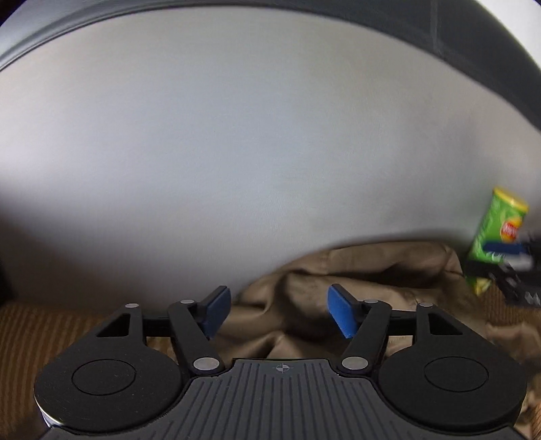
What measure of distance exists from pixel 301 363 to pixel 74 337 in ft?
1.167

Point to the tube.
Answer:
(496, 231)

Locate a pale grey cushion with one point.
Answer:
[236,152]

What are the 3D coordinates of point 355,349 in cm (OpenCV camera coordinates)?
(2.3, 3.5, 6.4)

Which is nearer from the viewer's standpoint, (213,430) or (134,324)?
(213,430)

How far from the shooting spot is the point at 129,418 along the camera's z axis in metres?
0.035

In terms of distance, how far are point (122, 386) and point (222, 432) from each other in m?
0.027

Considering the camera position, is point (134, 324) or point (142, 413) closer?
point (142, 413)

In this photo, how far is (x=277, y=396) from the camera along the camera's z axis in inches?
1.90

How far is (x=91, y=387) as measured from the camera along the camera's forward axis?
1.57 inches

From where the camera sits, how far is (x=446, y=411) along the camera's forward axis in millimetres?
34

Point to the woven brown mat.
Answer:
(50, 331)

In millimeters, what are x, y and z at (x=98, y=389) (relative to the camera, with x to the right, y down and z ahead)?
(-43, 39, 40)

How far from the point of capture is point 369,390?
0.048 m

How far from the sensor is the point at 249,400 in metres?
0.047

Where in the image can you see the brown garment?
(355, 270)

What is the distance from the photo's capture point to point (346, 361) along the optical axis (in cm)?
5.9

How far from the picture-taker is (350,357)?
2.37 inches

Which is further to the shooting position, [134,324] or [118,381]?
[134,324]

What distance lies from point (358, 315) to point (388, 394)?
0.155 feet
